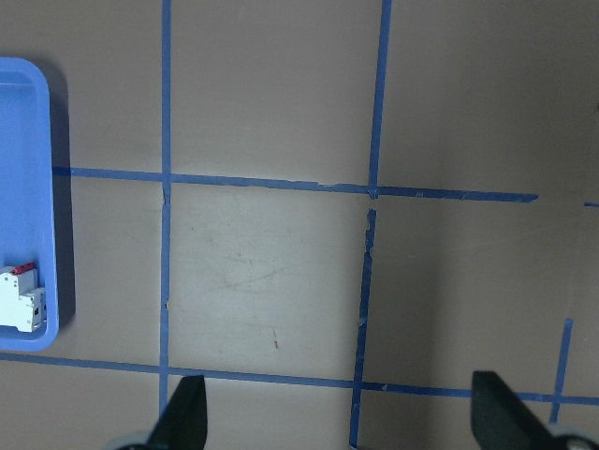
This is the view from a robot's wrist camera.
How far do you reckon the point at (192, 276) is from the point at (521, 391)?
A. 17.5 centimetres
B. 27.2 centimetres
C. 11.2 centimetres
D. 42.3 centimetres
D.
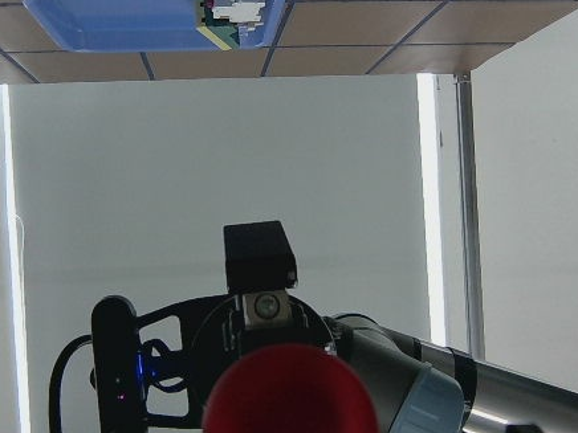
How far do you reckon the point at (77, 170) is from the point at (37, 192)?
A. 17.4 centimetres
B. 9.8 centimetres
A.
